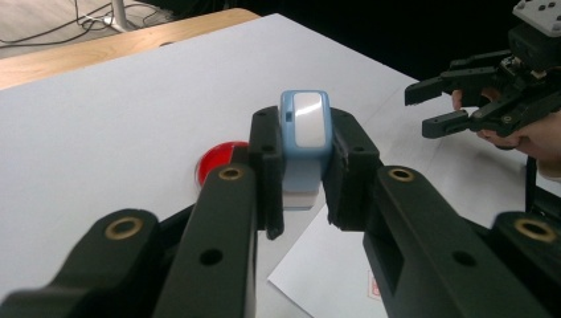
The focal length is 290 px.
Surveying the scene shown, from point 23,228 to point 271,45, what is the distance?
407mm

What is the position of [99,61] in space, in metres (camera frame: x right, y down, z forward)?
(-0.244, -0.132, 0.384)

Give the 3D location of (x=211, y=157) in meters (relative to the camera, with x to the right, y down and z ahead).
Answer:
(-0.063, -0.002, 0.262)

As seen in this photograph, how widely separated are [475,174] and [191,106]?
1.146ft

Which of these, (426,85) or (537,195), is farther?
(537,195)

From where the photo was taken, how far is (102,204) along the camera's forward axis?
22.3cm

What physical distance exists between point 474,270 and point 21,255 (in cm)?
24.9

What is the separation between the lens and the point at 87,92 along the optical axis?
0.310 meters

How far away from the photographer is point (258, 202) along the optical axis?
8.6 cm

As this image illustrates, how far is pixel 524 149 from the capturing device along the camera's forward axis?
32.4cm

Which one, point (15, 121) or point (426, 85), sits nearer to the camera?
point (15, 121)

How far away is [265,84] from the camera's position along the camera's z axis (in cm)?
39.5

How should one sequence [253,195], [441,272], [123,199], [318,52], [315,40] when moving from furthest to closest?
[315,40], [318,52], [123,199], [253,195], [441,272]

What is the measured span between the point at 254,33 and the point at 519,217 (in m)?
0.506

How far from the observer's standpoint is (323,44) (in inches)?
21.01

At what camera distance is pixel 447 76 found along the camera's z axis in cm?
30.8

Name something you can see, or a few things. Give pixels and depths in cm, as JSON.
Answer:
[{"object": "blue stamp", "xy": [304, 141], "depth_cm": 9.6}]

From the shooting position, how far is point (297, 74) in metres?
0.431
